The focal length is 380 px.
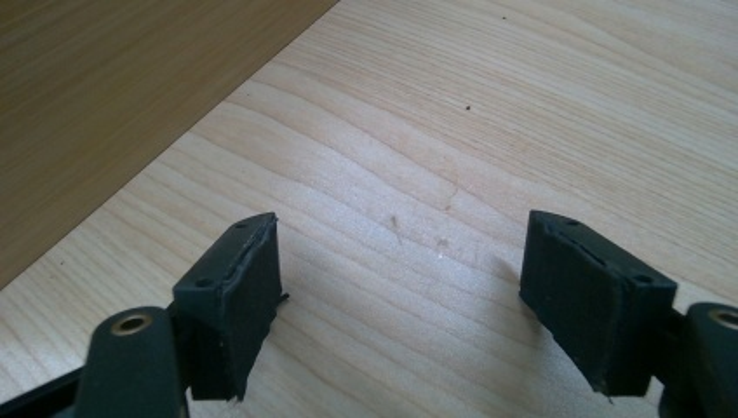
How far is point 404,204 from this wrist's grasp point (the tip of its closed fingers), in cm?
1.1

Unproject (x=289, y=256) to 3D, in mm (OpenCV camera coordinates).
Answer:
(-23, 14, 110)

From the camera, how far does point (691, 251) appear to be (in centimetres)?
11.1

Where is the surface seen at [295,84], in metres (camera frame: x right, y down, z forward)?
(-0.028, -0.048, 0.146)

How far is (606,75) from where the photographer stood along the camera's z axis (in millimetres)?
148

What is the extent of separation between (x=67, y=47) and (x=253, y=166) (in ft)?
0.182

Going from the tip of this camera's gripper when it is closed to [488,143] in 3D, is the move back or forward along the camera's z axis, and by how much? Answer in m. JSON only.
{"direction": "forward", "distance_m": 0.019}

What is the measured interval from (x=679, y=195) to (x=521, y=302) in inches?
2.64

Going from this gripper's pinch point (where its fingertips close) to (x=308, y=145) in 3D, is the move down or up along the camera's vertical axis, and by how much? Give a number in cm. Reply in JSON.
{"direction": "up", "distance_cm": 2.8}

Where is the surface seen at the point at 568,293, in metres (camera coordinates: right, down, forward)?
(0.039, 0.017, 0.074)

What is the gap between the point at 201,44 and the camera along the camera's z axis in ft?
0.401

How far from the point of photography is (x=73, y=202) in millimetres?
110

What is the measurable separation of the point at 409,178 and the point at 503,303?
4.8cm

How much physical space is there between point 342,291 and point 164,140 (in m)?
0.080

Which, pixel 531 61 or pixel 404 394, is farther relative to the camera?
pixel 531 61

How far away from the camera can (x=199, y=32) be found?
0.120 metres

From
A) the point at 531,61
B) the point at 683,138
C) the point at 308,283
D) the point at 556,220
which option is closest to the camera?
the point at 556,220

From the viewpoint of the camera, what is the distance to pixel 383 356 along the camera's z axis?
0.316 feet

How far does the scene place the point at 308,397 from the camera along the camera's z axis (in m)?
0.092

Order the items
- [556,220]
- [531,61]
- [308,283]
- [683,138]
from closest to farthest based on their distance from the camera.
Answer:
[556,220] < [308,283] < [683,138] < [531,61]

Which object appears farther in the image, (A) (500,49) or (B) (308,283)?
(A) (500,49)

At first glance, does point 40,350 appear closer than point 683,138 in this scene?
Yes

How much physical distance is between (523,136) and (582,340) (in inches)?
3.20

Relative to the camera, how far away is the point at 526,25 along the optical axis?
16.4cm

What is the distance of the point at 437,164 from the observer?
0.416 feet

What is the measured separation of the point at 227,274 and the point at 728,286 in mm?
132

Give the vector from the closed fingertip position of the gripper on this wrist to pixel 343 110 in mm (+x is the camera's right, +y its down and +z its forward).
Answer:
(-18, -43, 27)
